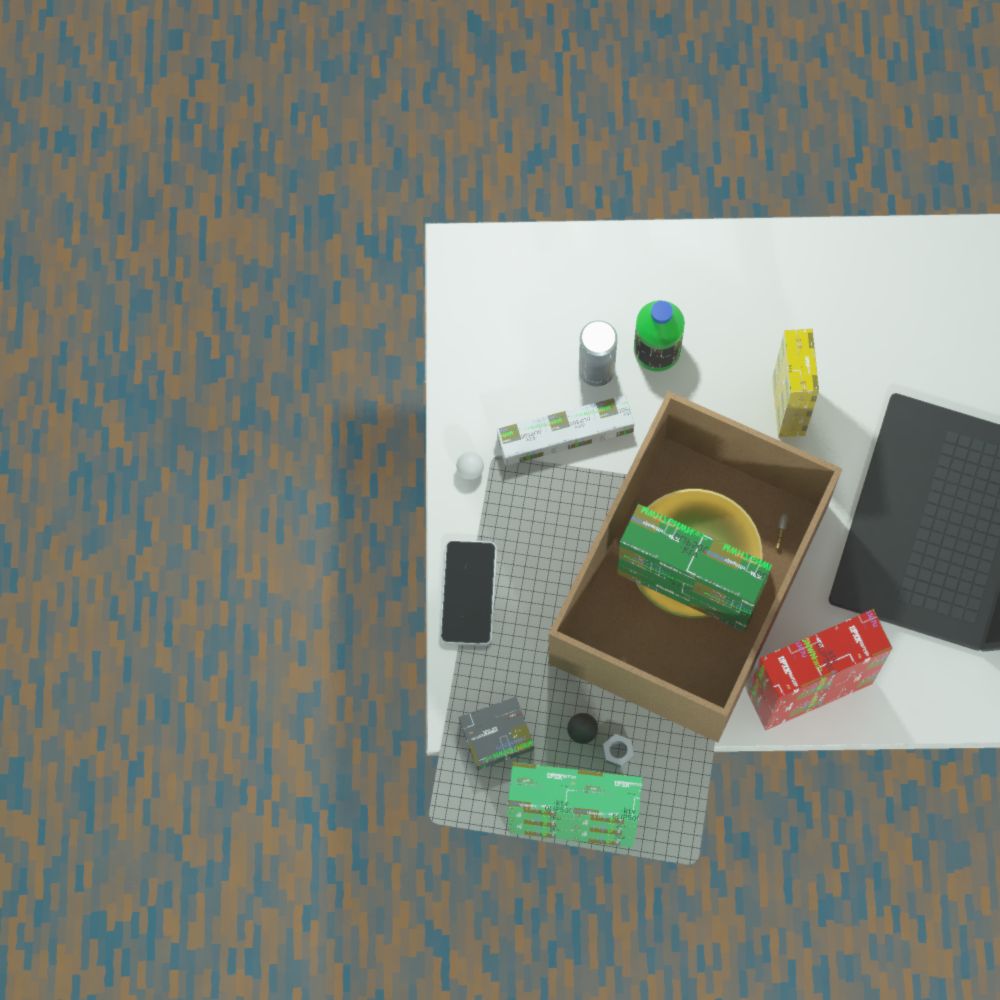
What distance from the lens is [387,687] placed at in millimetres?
4137

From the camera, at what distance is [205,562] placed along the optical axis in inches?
165.68

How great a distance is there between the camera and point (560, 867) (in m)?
4.04

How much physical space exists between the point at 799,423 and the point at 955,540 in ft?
0.90

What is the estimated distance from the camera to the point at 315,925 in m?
4.02

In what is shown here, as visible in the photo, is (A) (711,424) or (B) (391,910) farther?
(B) (391,910)

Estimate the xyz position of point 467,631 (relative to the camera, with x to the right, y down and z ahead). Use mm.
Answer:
(-45, 184, 3433)

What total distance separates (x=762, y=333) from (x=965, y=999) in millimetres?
1182

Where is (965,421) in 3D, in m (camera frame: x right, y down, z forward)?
(0.666, -0.112, 3.511)

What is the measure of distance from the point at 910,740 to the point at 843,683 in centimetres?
15.7

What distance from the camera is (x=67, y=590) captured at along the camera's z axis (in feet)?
13.77

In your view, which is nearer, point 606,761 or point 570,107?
point 606,761

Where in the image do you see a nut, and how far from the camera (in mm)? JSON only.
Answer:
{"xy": [623, 742], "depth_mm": 3371}

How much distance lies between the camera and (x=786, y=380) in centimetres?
337.8

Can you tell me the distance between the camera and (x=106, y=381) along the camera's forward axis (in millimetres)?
4310

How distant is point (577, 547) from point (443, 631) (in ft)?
0.74

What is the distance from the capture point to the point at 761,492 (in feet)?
11.46

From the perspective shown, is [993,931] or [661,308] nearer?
[661,308]
